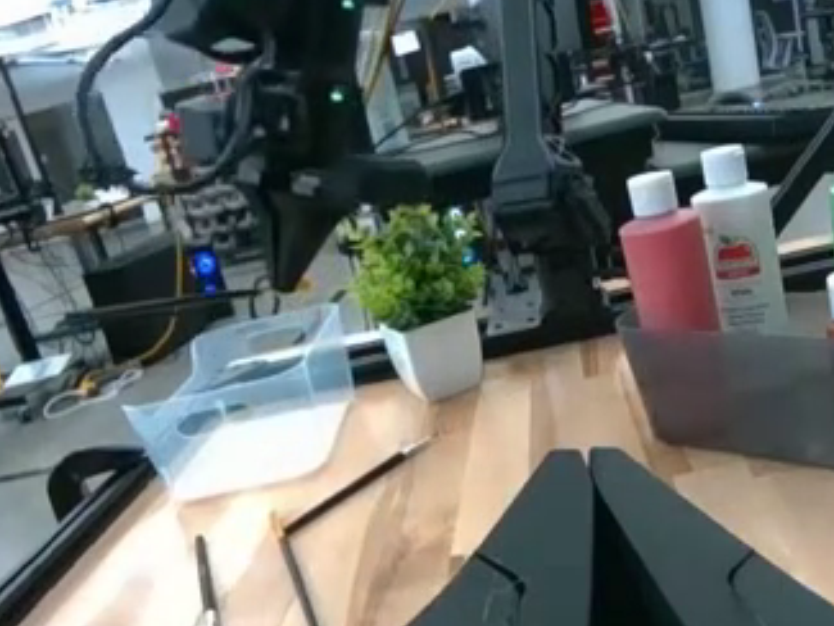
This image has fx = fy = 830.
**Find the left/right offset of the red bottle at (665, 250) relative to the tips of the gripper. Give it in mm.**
Right: 82 mm.

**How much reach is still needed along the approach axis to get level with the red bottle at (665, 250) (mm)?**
Approx. 393 mm.

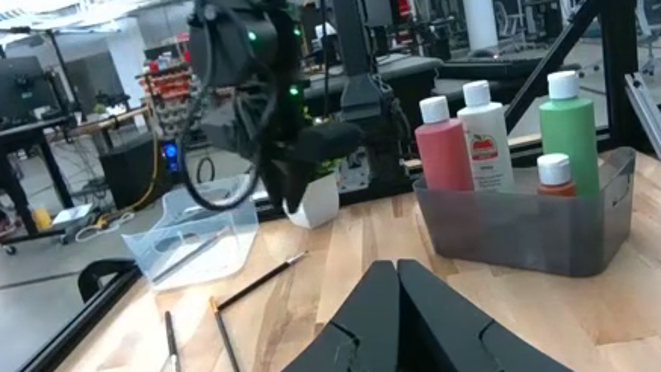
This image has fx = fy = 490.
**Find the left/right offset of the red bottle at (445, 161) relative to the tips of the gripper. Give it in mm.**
Right: 86 mm.

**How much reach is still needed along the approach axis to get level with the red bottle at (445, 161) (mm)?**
Approx. 391 mm.

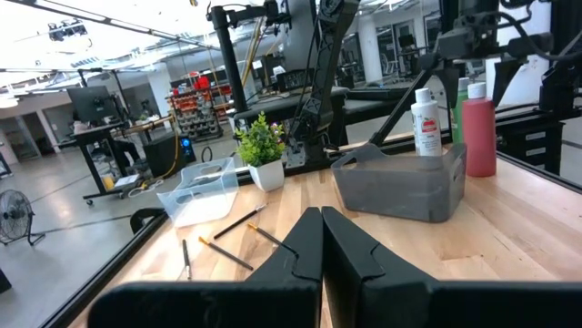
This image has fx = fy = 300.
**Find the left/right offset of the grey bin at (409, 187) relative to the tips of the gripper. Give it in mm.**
Right: 162 mm.

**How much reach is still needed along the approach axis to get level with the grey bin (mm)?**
Approx. 306 mm.

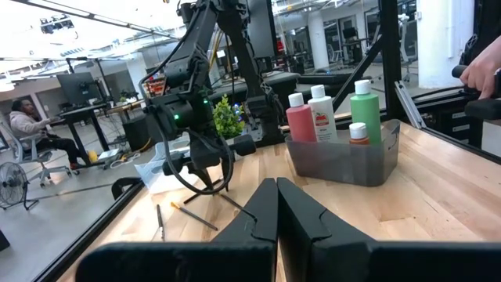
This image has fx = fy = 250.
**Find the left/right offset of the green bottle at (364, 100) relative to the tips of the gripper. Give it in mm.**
Right: 191 mm.

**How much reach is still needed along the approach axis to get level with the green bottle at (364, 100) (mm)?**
Approx. 362 mm.

